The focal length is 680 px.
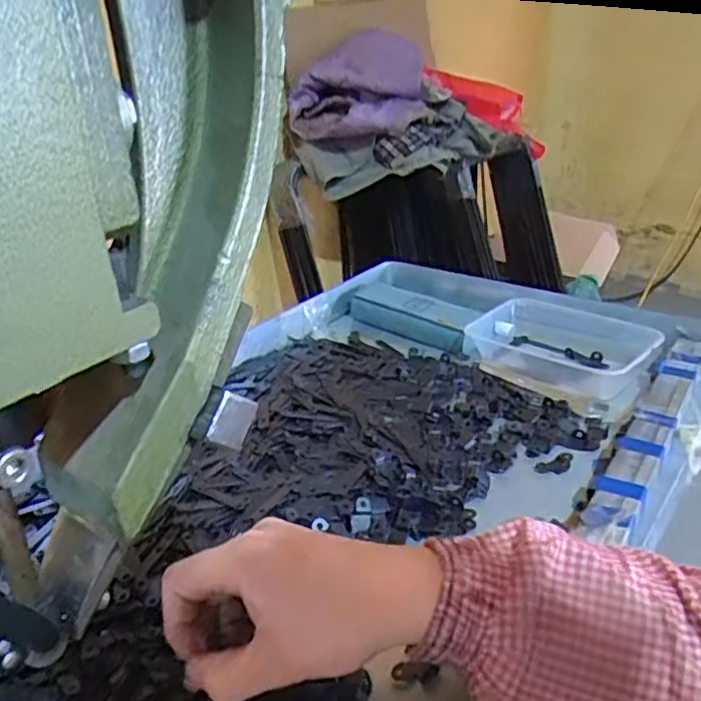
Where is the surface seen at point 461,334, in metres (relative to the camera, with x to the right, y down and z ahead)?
(0.111, -0.016, 0.680)

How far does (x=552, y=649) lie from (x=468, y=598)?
42 mm

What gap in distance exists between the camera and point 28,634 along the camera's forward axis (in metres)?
0.249

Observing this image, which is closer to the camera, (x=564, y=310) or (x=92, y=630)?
(x=92, y=630)

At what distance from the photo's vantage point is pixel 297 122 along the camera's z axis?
1.518 m

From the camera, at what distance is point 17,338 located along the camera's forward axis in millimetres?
189

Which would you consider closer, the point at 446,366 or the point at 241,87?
the point at 241,87

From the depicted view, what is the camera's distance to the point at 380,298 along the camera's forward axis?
2.520ft

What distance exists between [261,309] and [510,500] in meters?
1.346

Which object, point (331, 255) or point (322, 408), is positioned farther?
point (331, 255)

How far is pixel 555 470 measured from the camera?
0.519 m

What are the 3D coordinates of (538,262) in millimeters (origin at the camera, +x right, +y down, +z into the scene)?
(506, -236, 1836)

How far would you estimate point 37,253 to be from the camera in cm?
18.7

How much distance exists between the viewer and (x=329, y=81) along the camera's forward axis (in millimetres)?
1530

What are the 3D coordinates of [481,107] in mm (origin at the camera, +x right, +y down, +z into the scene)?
(312, -578, 1627)

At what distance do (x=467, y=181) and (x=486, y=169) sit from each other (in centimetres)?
17.2

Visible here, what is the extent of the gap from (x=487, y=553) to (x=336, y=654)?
0.083m

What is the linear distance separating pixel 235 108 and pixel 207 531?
0.295 metres

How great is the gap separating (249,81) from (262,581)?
21.2cm

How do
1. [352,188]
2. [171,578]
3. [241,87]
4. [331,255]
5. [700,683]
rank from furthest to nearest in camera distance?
[331,255], [352,188], [171,578], [700,683], [241,87]

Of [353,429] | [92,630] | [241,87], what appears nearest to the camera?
[241,87]

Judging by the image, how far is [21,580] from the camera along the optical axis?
25.0cm

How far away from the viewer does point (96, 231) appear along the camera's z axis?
0.201m
